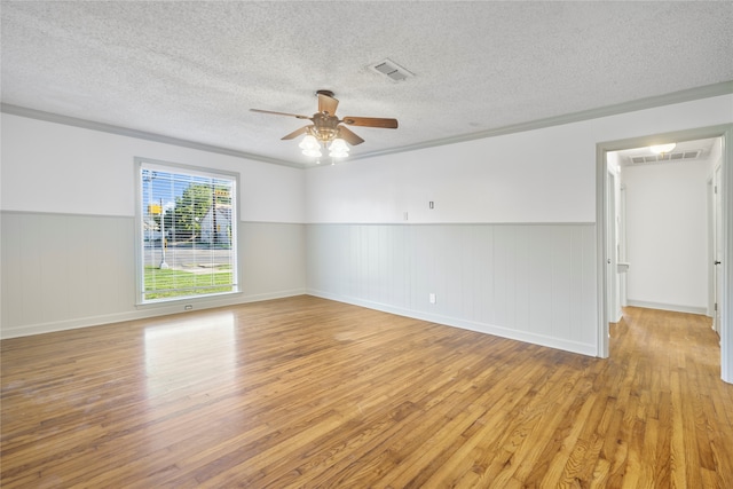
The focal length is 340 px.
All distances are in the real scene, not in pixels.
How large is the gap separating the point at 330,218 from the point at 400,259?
1875 mm

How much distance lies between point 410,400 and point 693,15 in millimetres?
3145

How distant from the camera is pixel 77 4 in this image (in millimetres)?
2068

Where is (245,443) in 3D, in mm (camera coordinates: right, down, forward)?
(-741, 1221, 2088)

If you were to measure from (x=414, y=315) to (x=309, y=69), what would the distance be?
12.1 ft

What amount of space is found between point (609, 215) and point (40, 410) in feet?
20.7

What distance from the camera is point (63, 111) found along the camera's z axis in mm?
4031

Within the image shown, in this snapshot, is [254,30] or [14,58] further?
[14,58]

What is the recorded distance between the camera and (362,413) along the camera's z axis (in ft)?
8.02

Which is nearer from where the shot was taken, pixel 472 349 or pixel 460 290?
pixel 472 349

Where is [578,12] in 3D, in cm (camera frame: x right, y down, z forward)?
(130, -142, 208)

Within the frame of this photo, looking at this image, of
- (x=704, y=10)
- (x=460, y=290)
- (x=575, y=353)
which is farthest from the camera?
(x=460, y=290)

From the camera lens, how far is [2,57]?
107 inches

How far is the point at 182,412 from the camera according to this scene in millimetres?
2445

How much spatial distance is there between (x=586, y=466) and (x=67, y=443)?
3.06 meters

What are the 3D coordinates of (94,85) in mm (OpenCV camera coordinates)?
(-2592, -1517, 3246)

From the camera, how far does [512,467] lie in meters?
1.89

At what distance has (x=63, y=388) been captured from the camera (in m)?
2.79

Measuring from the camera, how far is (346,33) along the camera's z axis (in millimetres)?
2326

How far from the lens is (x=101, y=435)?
2.16m

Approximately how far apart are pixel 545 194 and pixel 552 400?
232cm

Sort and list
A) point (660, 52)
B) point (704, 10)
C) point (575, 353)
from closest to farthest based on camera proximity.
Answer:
point (704, 10), point (660, 52), point (575, 353)

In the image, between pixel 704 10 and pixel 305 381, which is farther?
pixel 305 381
